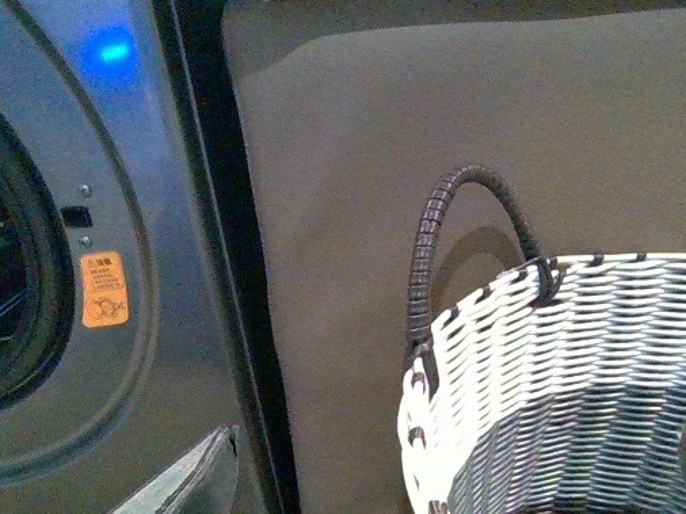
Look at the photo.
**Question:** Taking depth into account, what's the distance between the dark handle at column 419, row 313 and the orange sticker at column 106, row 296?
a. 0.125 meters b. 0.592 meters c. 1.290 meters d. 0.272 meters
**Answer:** d.

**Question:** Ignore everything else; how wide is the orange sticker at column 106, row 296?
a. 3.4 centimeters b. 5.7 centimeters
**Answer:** a.

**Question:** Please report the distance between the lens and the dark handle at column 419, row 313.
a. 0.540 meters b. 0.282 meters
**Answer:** b.

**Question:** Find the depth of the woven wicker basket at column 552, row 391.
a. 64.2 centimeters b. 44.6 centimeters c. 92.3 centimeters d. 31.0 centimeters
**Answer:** b.

